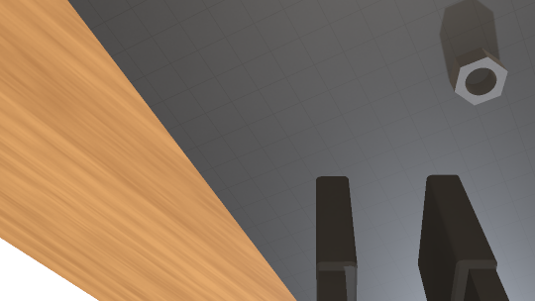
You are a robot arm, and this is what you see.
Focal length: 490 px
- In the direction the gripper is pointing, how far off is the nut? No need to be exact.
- Roughly 7 cm.
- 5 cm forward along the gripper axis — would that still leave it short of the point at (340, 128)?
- Yes.
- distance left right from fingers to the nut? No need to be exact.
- 4 cm right.
